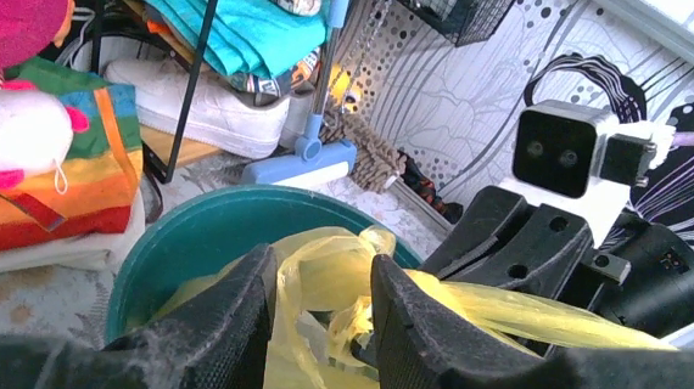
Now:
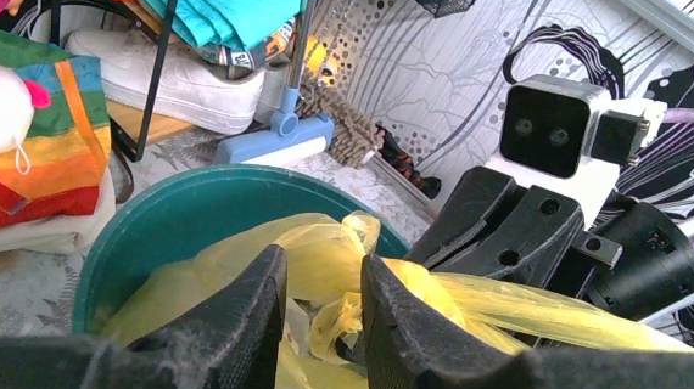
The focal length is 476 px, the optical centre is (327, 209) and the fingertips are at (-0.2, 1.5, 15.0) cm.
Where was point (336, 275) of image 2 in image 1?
[353, 284]
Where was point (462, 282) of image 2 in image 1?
[470, 291]
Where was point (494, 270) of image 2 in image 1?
[504, 282]
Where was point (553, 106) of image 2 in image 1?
[562, 129]
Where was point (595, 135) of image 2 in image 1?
[604, 157]
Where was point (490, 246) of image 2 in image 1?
[500, 260]
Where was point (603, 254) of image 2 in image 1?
[611, 270]
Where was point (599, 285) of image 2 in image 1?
[614, 304]
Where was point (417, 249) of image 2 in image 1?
[429, 262]
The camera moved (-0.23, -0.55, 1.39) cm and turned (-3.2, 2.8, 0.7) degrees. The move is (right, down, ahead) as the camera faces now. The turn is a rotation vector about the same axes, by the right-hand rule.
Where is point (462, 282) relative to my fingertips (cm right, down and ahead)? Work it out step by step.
Match in image 1: (470, 291)
Lens distortion: small
With the camera's turn undone = (470, 291) rotated by (3.2, -2.8, -0.7) degrees = (445, 261)
Parallax in y = 261 - 282 = -21 px
Pixels from centre = 261 - 209 = 52 px
Depth = (focal length * move down - pixels from centre * move ahead) / parallax = (476 * (-0.55) - 52 * 1.39) / (-21) = (-261.8 - 72.28) / (-21) = -334.08 / (-21) = 15.9 cm
Right of the camera = (x - centre x) * depth / focal length = (462 - 327) * 15.9 / 476 = 4.5 cm
Down from the camera = (y - centre y) * depth / focal length = (282 - 209) * 15.9 / 476 = 2.4 cm
From the fingertips = (right, down, depth) - fingertips = (4.5, 2.4, 15.9) - (-0.2, 1.5, 15.0) = (4.7, 0.9, 0.9) cm
Would closing now pinch that exact spot? maybe
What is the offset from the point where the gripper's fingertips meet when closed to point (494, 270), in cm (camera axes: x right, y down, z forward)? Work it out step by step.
Match in image 1: (504, 282)
Lens distortion: small
With the camera's turn undone = (504, 282) rotated by (3.2, -2.8, -0.7) degrees = (478, 252)
Parallax in y = 252 - 270 = -18 px
Pixels from centre = 252 - 209 = 43 px
Depth = (focal length * move down - pixels from centre * move ahead) / parallax = (476 * (-0.55) - 43 * 1.39) / (-18) = (-261.8 - 59.77) / (-18) = -321.57 / (-18) = 17.9 cm
Right of the camera = (x - centre x) * depth / focal length = (494 - 327) * 17.9 / 476 = 6.3 cm
Down from the camera = (y - centre y) * depth / focal length = (270 - 209) * 17.9 / 476 = 2.3 cm
From the fingertips = (right, down, depth) - fingertips = (6.3, 2.3, 17.9) - (-0.2, 1.5, 15.0) = (6.5, 0.8, 2.9) cm
Would closing now pinch that exact spot? no
